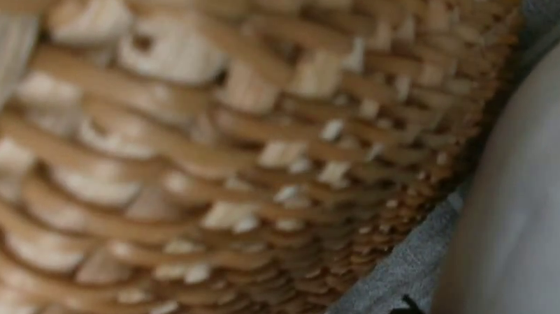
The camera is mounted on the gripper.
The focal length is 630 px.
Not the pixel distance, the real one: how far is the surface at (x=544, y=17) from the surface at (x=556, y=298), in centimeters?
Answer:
Around 6.7 cm, point to point.
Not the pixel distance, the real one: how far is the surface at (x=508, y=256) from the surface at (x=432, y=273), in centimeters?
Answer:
Around 5.3 cm, point to point.
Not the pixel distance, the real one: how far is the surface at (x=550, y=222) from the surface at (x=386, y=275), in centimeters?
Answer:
Around 6.5 cm, point to point.
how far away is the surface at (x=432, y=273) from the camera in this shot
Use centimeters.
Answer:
I'd estimate 14.2 cm.
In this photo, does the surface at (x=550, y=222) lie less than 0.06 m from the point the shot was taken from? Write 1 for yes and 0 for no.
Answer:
0
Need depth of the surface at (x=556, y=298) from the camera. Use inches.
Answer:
Roughly 3.4 in.
